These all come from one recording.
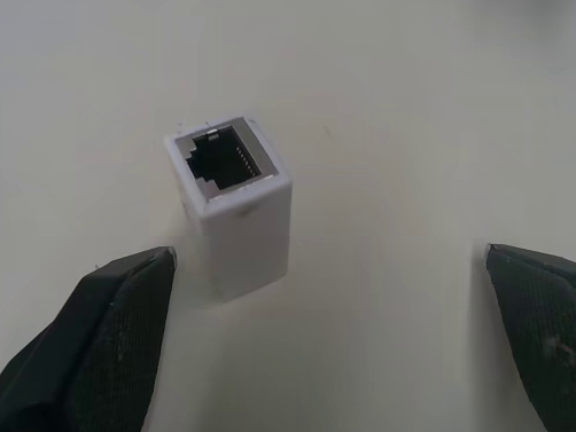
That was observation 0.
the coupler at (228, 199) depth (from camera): 7.8 cm.
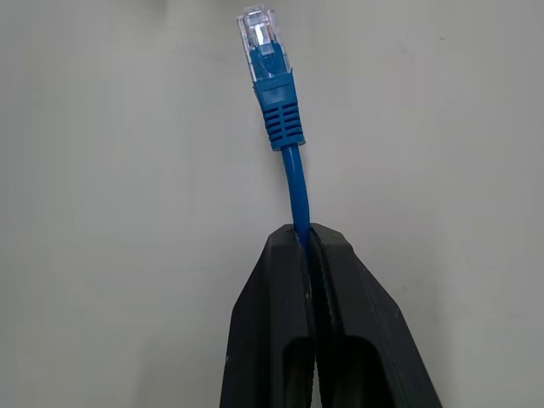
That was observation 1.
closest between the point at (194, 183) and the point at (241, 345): The point at (241, 345).
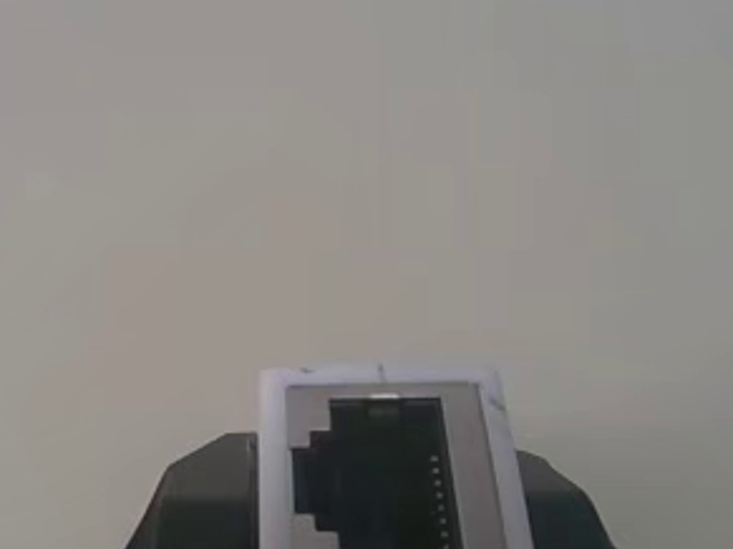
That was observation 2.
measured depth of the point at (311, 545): 6.7 cm.
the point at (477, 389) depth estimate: 7.8 cm.
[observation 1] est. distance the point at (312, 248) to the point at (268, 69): 5.4 cm.
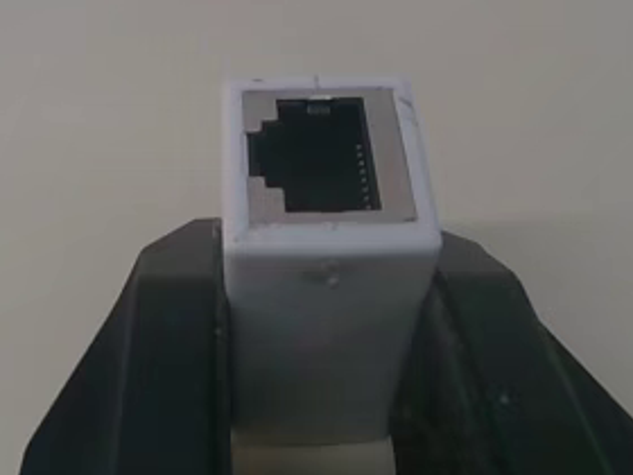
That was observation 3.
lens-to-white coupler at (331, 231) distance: 7.4 cm.
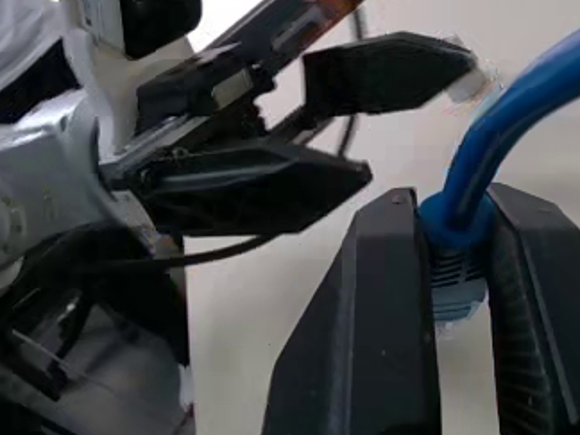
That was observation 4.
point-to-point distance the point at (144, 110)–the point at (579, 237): 18.9 cm.
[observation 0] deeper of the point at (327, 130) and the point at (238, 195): The point at (327, 130).
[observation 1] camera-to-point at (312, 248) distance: 8.2 cm.
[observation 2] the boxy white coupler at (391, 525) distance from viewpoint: 6.9 cm.
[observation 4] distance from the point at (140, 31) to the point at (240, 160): 5.4 cm.
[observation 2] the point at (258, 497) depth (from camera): 7.4 cm.
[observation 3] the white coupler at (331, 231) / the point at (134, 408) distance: 2.1 cm.
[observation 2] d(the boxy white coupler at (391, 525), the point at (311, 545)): 0.6 cm.
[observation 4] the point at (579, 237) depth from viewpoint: 7.5 cm.
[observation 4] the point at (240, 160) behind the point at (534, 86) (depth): 15.0 cm.
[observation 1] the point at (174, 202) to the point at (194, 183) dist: 0.9 cm.
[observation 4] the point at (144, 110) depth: 24.2 cm.
